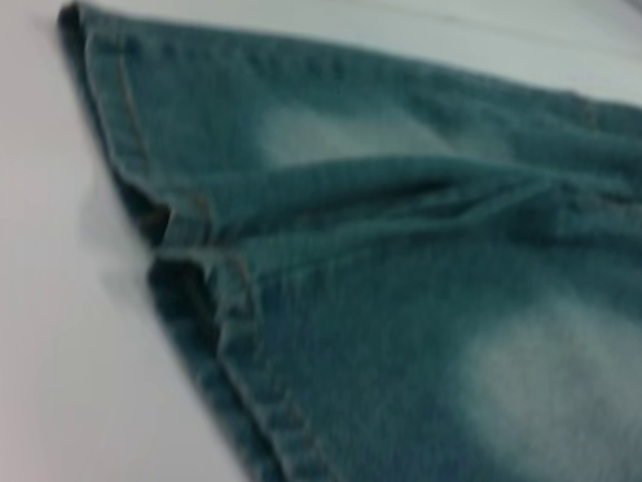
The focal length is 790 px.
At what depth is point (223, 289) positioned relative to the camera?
270mm

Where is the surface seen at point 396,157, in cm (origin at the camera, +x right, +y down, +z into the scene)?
(3.5, -3.8, 36.1)

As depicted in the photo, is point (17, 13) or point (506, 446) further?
point (17, 13)

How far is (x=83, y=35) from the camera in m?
0.380

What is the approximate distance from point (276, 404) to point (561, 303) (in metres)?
0.177

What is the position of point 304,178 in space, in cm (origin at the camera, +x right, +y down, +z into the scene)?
(-0.7, -2.6, 32.5)

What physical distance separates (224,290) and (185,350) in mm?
24

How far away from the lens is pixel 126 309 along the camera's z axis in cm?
26.3

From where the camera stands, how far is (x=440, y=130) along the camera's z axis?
47.3cm

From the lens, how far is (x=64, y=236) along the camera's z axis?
0.910 ft

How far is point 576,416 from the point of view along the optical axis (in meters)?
0.318

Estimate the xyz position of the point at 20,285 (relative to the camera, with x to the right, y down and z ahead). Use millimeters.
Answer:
(-96, 14, 252)

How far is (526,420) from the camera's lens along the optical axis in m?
0.304

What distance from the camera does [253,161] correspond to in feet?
1.195

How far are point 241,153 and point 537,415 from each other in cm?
17.2

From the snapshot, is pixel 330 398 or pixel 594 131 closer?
pixel 330 398

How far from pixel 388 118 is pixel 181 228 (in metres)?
0.211

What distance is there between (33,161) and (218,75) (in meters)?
0.137

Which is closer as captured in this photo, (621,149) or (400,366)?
(400,366)

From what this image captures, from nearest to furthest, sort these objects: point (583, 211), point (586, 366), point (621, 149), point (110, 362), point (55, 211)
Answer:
point (110, 362) < point (55, 211) < point (586, 366) < point (583, 211) < point (621, 149)

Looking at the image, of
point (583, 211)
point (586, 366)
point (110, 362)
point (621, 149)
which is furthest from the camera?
point (621, 149)

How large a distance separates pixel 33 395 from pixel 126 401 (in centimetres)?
2.6

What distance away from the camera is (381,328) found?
0.308 metres
